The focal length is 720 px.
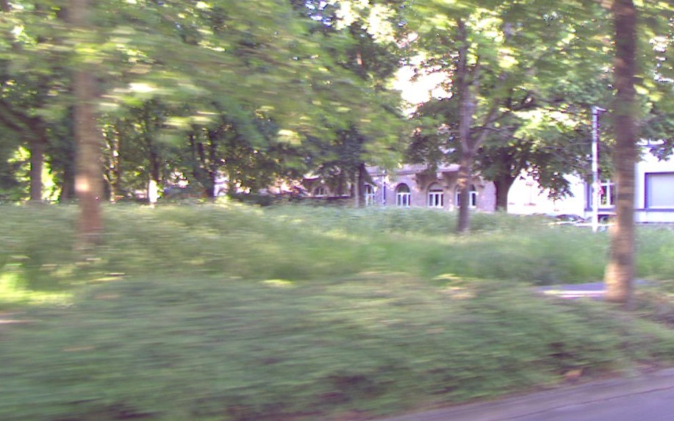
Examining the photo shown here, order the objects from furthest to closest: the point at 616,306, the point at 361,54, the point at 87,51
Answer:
the point at 361,54
the point at 87,51
the point at 616,306

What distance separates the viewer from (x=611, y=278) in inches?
350

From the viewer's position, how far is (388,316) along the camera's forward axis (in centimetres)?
572

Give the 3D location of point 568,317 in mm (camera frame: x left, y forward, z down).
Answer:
(-2143, 6824, 950)

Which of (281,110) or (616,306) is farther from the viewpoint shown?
(281,110)

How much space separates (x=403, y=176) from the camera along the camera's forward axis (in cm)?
5987

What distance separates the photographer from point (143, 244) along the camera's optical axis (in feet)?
36.0

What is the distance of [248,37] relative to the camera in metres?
12.2

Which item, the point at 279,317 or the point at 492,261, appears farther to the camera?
the point at 492,261

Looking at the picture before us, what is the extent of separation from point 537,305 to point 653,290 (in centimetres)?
425

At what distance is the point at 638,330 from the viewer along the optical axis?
7.24m

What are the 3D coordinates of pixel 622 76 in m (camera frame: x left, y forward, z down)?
(-3.47, 8.90, -1.56)

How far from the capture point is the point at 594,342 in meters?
6.72

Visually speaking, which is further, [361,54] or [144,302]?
[361,54]

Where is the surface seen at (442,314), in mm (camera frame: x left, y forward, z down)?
(-867, 6050, 826)

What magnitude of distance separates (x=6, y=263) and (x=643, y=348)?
8.59 m

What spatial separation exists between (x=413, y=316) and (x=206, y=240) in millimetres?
7183

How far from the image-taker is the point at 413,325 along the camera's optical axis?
5722 millimetres

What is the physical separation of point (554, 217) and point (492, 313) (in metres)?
13.6

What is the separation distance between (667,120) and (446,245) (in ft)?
54.3

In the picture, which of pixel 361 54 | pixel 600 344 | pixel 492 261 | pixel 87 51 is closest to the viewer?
pixel 600 344

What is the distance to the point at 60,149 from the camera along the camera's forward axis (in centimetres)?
2545

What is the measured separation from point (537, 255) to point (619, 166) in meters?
5.49
